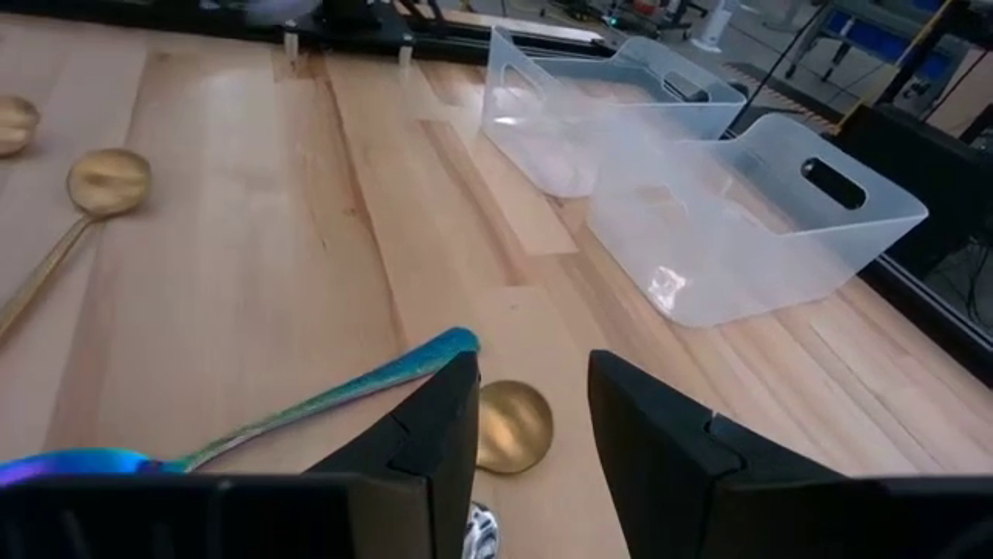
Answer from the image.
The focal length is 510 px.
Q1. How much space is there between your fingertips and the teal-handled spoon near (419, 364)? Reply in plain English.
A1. Right now, the teal-handled spoon near (419, 364) is 143 mm from the gripper tips.

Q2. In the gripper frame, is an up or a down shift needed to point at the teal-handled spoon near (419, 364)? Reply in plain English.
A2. For pointing at the teal-handled spoon near (419, 364), the required vertical shift in the tool frame is down.

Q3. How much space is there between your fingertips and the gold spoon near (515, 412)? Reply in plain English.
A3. Right now, the gold spoon near (515, 412) is 117 mm from the gripper tips.

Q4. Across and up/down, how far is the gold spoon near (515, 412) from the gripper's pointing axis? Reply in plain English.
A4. In the gripper's frame, pointing the fingers straight at the gold spoon near (515, 412) calls for a shift of 1 mm to the left and 74 mm down.

